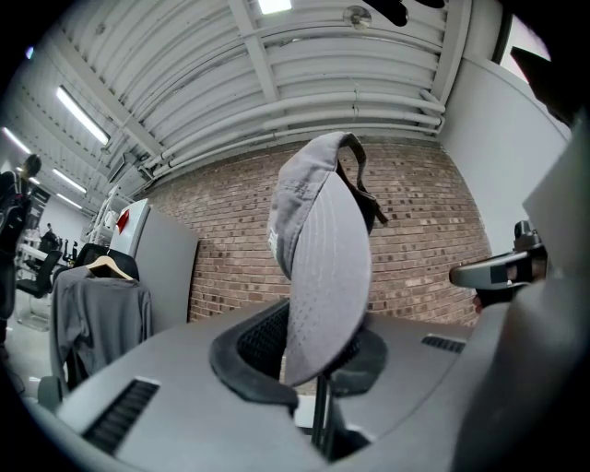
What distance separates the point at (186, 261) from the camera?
The estimated depth of the point at (186, 261) from the camera is 91.1 centimetres.
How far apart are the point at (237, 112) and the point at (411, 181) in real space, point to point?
The point at (411, 181) lies at a distance from the point at (237, 112) of about 197.5 centimetres.
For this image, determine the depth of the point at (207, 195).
The distance from the camera to the point at (207, 195) is 131.5 centimetres.
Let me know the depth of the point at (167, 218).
Along the camera's viewing axis, the point at (167, 218) is 75.1 centimetres out.
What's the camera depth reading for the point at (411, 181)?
The point at (411, 181) lies at roughly 97.6 centimetres from the camera.
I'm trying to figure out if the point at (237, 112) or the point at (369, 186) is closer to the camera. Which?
Comparing how far the point at (237, 112) and the point at (369, 186) are from the camera, the nearer is the point at (369, 186).
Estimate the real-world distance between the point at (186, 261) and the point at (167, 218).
distance from the point at (186, 261) to the point at (167, 218) is roughly 36.1 centimetres
